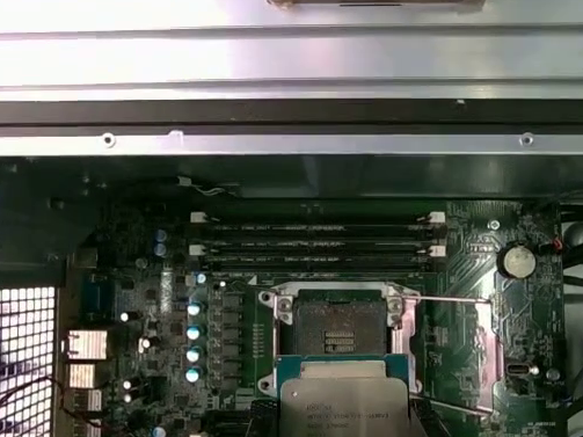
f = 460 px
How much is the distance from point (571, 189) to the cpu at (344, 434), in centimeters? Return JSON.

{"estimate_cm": 20.4}

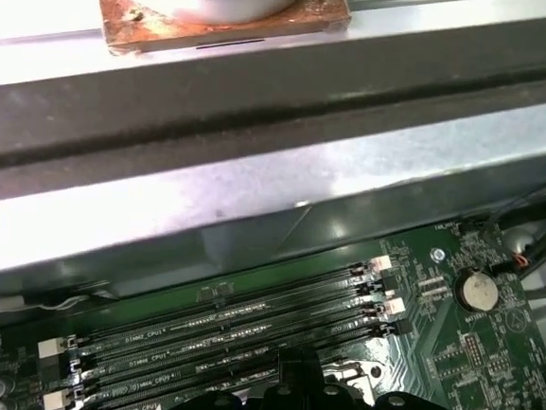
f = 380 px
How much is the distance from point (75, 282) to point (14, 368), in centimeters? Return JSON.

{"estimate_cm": 6.0}

